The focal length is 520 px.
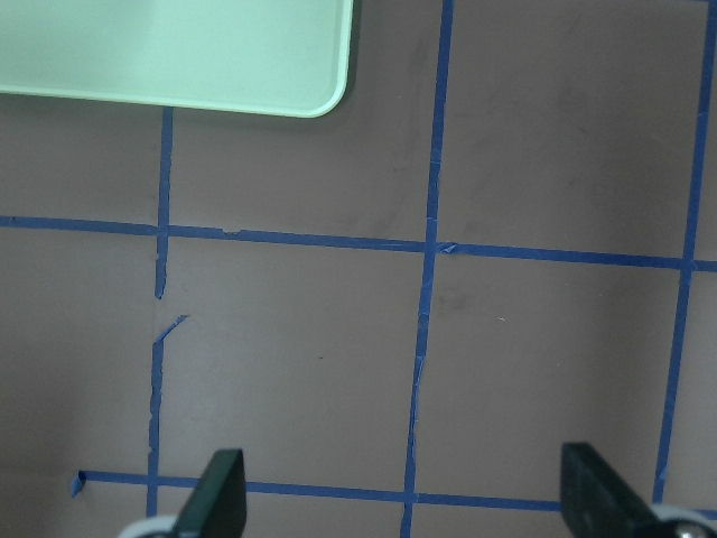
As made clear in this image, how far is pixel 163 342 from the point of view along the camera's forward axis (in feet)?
1.587

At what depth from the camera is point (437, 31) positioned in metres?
0.459

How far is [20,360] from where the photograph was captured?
0.485 metres

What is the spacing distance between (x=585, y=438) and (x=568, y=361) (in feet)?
0.254

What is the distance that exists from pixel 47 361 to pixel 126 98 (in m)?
0.254

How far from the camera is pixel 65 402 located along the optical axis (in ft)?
1.603

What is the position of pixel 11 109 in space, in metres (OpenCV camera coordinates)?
(-0.312, -0.145, 0.463)

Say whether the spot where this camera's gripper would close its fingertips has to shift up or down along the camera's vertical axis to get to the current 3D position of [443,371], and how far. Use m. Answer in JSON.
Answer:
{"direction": "down", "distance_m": 0.036}

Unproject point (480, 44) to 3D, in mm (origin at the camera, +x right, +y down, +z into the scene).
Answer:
(106, -201, 460)

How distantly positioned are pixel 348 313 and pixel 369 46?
0.785ft

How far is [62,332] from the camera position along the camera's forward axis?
1.583 feet

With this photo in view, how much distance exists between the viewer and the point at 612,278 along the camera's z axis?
0.479 m

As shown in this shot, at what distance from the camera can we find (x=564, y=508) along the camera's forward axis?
145 millimetres

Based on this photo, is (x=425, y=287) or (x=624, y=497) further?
(x=425, y=287)

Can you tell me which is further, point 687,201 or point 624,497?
point 687,201

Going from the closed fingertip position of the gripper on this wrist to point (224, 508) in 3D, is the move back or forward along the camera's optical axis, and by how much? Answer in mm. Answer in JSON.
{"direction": "back", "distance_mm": 36}

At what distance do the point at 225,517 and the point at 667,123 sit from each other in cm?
49.8

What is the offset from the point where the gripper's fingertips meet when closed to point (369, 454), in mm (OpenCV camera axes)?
(-4, 117, 334)

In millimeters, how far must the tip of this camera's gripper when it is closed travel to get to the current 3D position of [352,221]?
330

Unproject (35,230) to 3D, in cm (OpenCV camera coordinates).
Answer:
(-29.7, -3.7, 47.4)

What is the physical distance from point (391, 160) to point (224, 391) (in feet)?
0.866

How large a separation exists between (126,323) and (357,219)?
0.773 ft

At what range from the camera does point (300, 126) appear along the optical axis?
1.529 feet

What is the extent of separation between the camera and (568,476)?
14.0 cm
